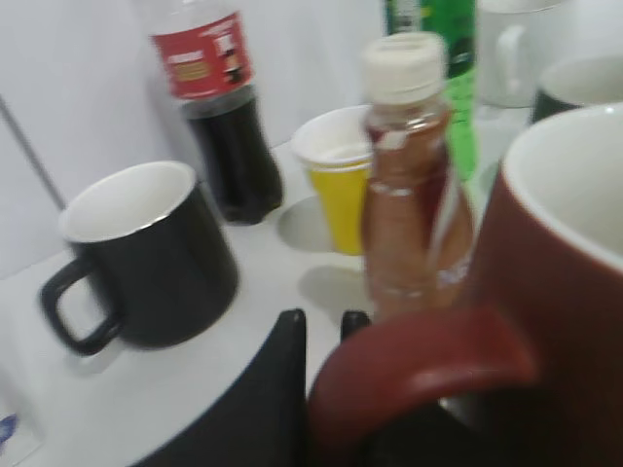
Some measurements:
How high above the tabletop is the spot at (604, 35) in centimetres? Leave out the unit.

0.0

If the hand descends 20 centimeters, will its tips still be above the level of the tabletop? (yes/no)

No

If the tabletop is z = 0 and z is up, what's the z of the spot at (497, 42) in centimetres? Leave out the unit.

6.8

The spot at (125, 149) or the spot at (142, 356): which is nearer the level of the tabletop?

spot at (142, 356)

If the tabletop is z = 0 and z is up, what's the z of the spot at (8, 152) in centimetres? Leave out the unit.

9.4

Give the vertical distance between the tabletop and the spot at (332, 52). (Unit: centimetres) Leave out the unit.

6.7

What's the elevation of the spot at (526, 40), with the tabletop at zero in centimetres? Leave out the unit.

6.3

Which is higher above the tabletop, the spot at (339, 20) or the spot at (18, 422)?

spot at (339, 20)

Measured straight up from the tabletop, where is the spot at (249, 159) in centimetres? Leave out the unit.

5.6

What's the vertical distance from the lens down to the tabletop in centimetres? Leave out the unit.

21.9

